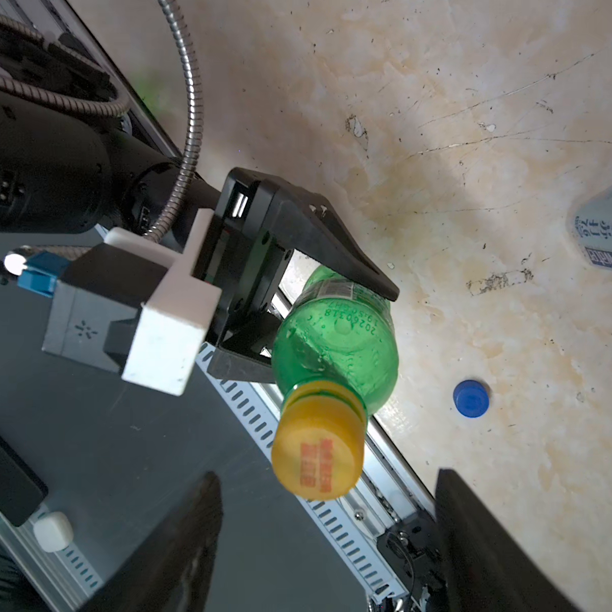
Give the coordinates of the green bottle relative to where the fingertips meet when the gripper is closed, in cm, camera axes x right, y up, z backward.
0.2, 3.5, -5.5

